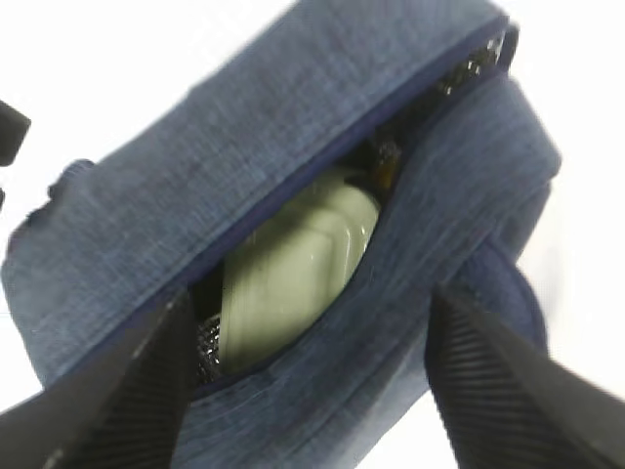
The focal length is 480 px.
How far away from the viewer does the spot at pixel (562,198) sit? [centimeters]

32.9cm

How far is the spot at pixel (550,383) from me, looking through this camera? [centimeters]

7.7cm

Can you measure the spot at pixel (53,51) to the spot at pixel (550,383)? [centimeters]

51.5cm

